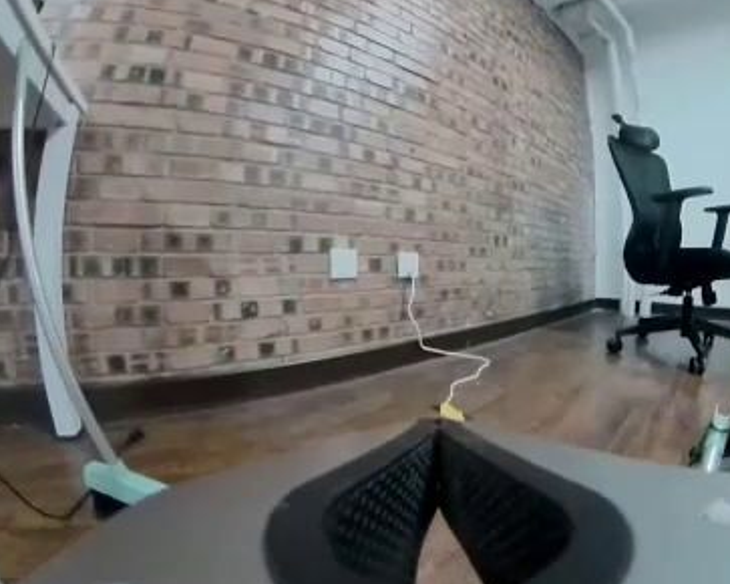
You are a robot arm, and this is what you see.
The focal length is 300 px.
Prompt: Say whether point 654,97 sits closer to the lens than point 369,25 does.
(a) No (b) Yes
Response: a

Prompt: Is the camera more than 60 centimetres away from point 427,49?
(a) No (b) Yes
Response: b

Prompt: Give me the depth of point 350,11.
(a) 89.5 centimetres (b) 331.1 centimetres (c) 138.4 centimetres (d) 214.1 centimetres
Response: a

